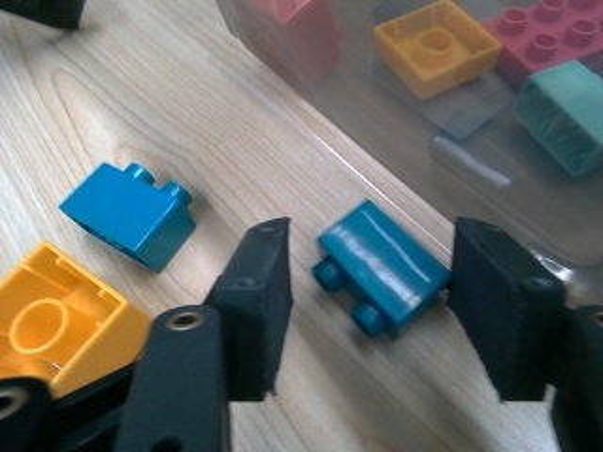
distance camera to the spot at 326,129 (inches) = 5.8
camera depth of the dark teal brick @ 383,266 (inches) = 4.1
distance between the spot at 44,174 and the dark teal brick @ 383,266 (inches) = 5.0
